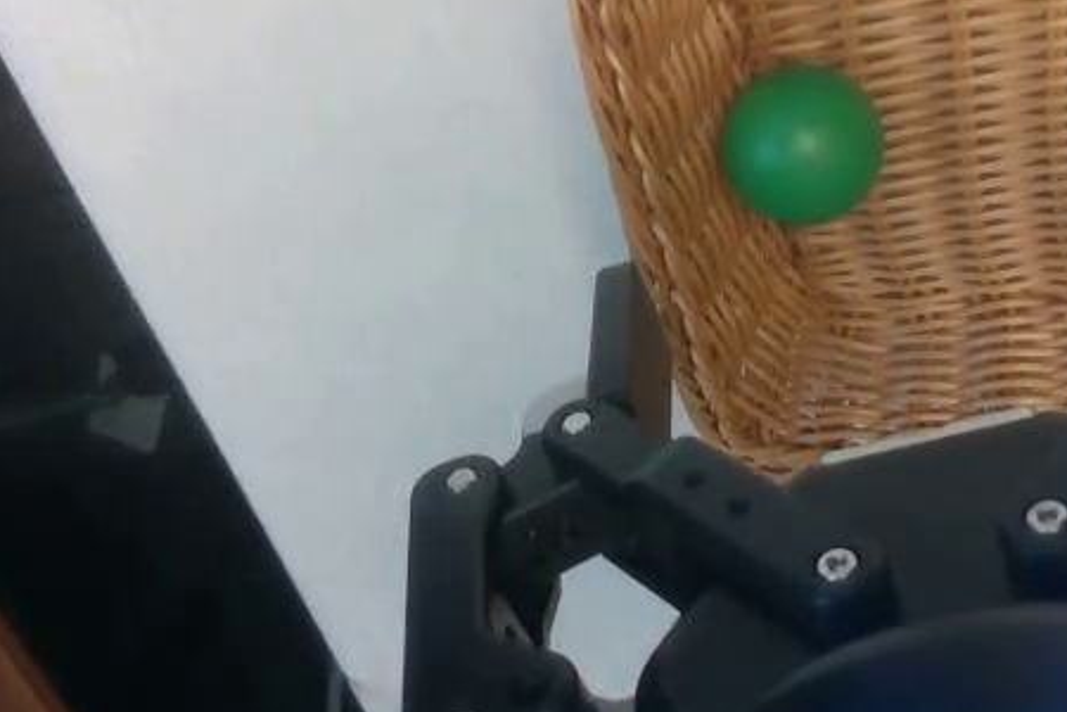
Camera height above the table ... 0.396 m
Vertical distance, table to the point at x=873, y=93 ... 0.016 m
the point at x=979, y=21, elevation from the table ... 0.016 m
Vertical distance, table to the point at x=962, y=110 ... 0.016 m
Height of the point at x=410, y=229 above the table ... 0.000 m
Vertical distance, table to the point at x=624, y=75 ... 0.066 m
